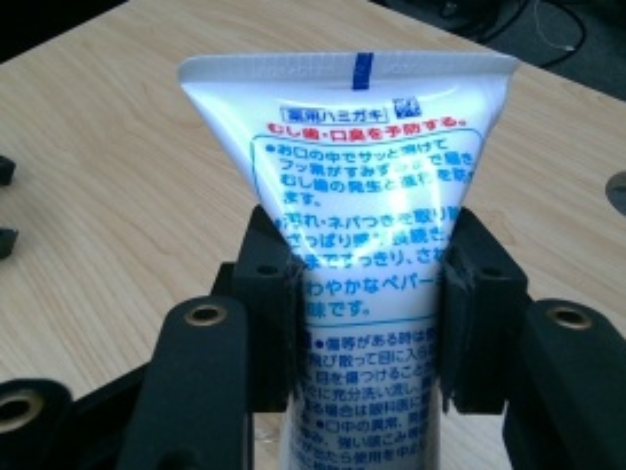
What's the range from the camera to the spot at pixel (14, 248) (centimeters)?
That's 35.6 cm.
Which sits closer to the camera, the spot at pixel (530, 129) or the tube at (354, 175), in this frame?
It's the tube at (354, 175).
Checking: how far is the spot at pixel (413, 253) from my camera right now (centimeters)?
Close to 8.6 cm.
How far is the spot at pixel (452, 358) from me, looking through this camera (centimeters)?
I'd say 8.3 cm.
